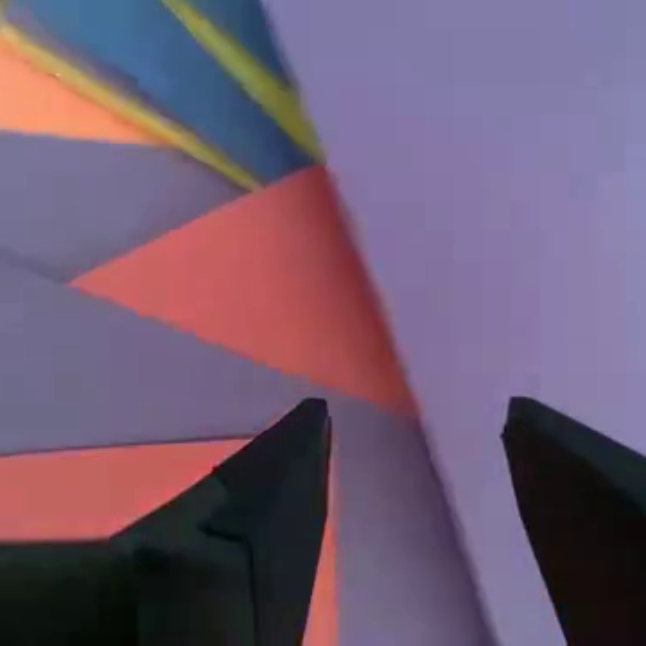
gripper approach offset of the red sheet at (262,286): 5.1 centimetres
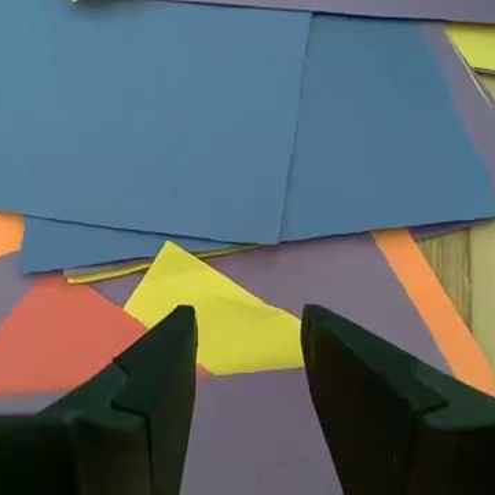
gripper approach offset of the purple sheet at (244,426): 5.0 centimetres
